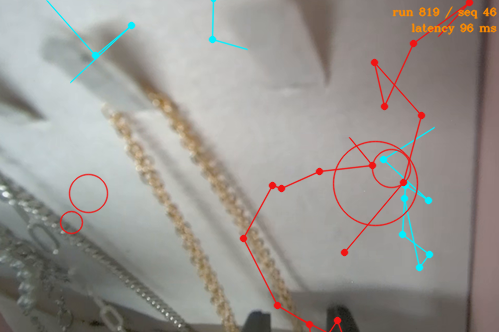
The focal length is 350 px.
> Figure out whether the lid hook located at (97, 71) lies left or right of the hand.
left
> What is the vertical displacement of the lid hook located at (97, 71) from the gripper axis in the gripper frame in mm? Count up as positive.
+69
